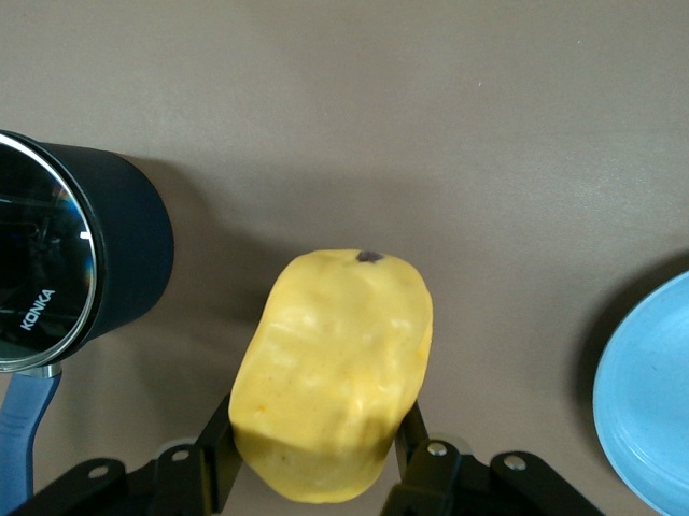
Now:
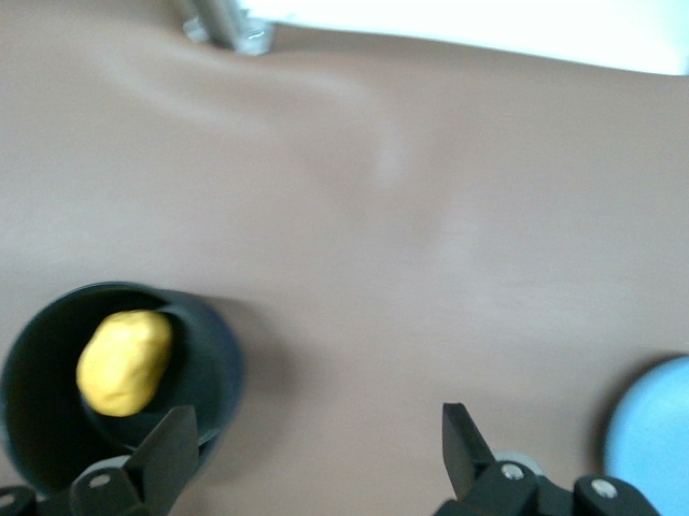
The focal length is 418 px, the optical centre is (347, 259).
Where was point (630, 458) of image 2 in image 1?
[644, 385]
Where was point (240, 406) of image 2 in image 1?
[177, 278]
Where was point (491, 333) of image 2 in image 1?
[470, 209]
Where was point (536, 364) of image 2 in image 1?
[530, 254]
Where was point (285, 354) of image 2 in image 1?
[219, 223]
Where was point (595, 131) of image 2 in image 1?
out of view
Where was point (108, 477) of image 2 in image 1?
on the gripper
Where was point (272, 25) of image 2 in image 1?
out of view
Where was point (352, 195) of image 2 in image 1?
[294, 16]
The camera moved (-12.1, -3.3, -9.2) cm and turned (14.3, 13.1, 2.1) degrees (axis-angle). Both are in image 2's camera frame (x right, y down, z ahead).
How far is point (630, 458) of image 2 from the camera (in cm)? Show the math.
Same point in image 1: (644, 385)
Lens distortion: small
Corrected for the turn = (644, 385) rotated by (-14.3, -13.1, -2.1) degrees = (546, 476)
Parallax in x = 546 - 630 = -84 px
Pixels from centre = 546 - 347 = 199 px
Depth = (focal length · move right - pixels from centre · move ahead) / parallax = (418 · (-12.1) - 199 · (-9.2)) / (-84) = (-5057.8 - (-1830.8)) / (-84) = -3227 / (-84) = 38.4 cm
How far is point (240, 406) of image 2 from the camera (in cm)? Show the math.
Same point in image 1: (177, 278)
Lens distortion: small
Corrected for the turn = (177, 278) rotated by (-14.3, -13.1, -2.1) degrees = (42, 406)
Parallax in x = 42 - 240 = -198 px
Pixels from centre = 42 - 347 = -305 px
Depth = (focal length · move right - pixels from centre · move ahead) / parallax = (418 · (-12.1) - (-305) · (-9.2)) / (-198) = (-5057.8 - 2806) / (-198) = -7863.8 / (-198) = 39.7 cm
